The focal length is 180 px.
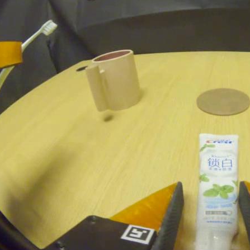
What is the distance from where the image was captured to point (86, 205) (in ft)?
0.598

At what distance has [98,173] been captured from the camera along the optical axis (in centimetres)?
21.8

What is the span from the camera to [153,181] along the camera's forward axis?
0.181m

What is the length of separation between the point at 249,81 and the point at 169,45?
419 mm

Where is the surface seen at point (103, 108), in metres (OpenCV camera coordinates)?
(-0.038, -0.030, 0.302)

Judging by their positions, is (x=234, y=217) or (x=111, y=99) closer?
(x=234, y=217)

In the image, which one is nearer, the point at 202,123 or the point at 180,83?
the point at 202,123

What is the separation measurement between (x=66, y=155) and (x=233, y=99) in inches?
11.58

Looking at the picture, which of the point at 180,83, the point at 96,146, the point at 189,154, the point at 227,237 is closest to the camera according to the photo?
the point at 227,237

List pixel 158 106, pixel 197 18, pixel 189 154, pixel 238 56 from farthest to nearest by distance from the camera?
pixel 197 18 > pixel 238 56 > pixel 158 106 > pixel 189 154

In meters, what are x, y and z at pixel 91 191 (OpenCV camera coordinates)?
(-0.048, 0.085, 0.196)

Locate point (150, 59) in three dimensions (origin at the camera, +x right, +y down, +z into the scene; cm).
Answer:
(7.4, -25.8, 59.1)

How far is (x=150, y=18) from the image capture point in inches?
22.51

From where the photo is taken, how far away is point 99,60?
0.323 m

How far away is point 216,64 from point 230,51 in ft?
0.612

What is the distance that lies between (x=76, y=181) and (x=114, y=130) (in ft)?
0.366

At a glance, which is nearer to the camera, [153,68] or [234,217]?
[234,217]

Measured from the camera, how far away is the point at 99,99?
0.971 ft

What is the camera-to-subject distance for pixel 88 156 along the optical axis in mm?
250

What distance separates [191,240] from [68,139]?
25.1 cm

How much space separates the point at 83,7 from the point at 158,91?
2.023ft

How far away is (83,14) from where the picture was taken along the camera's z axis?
63.7 cm

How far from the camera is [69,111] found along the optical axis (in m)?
0.398
